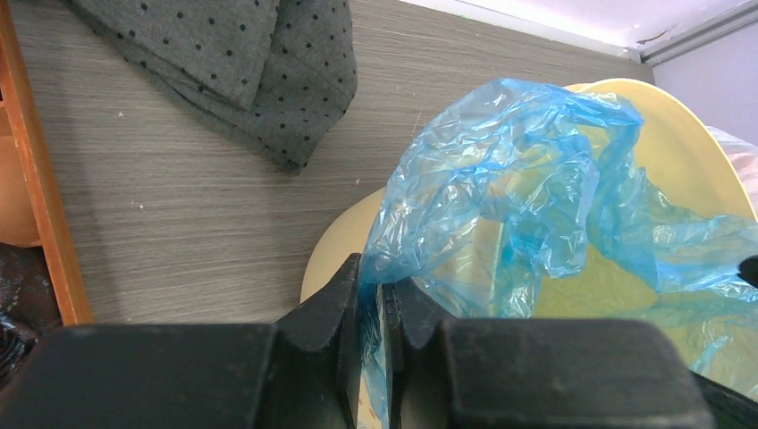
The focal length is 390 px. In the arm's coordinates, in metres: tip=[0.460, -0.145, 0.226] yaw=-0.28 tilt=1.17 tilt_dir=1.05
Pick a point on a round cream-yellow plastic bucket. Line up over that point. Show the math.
Round cream-yellow plastic bucket: pixel (683, 130)
Where the gripper would land: (372, 263)
Gap right in the picture ≈ 0.174 m
Gap up in the picture ≈ 0.078 m
Picture right, in the arm's axes = (cos(yaw), sin(yaw)) = (cos(-0.28), sin(-0.28)) = (0.961, -0.276)
Picture up, in the arm's axes = (-sin(yaw), cos(yaw)) = (0.276, 0.961)
Move = gap right × picture right + gap up × picture up = 0.174 × (0.961, -0.276) + 0.078 × (0.276, 0.961) = (0.189, 0.027) m
Target = tip + move = (0.460, -0.145) + (0.189, 0.027) = (0.649, -0.118) m
Distance to move = √(0.189² + 0.027²) = 0.191 m
Lined up before the move (within 0.02 m)? 0.191 ≥ 0.02, so no
